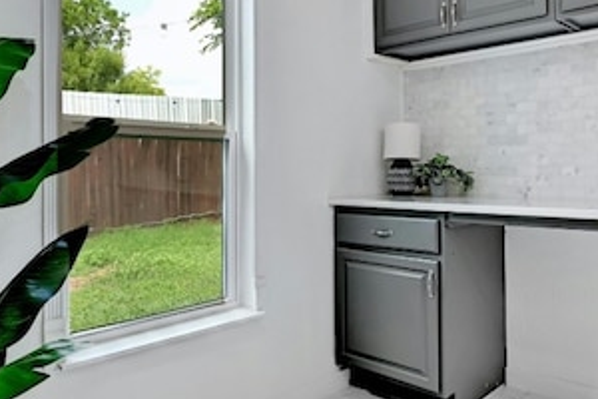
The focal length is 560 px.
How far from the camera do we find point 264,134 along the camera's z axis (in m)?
2.56

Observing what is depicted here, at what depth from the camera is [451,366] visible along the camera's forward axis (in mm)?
2579

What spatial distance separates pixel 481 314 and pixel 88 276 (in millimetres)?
1872

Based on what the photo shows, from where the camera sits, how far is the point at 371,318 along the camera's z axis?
2797 millimetres

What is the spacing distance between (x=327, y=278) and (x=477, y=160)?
41.9 inches

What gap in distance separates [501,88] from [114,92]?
6.55 ft

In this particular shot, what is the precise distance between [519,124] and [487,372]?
1298 mm

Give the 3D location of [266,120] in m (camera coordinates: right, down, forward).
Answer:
(-0.15, -0.37, 2.57)

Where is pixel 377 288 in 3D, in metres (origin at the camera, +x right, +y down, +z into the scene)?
(0.40, 0.44, 2.76)

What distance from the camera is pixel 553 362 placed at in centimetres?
281

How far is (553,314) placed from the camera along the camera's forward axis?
2813mm

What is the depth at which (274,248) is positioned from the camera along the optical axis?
263 centimetres

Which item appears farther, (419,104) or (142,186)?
(419,104)

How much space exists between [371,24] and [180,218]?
5.15 ft

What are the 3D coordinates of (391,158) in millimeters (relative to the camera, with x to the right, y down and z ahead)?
(545, -240, 3208)

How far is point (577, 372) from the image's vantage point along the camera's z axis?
2723mm

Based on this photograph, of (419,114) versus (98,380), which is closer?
(98,380)

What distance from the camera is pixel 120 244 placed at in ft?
7.10

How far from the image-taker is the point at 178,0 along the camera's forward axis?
234cm

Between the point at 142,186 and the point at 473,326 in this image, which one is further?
the point at 473,326

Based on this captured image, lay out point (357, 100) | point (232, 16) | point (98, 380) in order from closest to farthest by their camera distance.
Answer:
point (98, 380) < point (232, 16) < point (357, 100)

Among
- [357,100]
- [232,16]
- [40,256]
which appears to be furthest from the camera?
[357,100]

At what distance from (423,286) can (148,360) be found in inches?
49.1
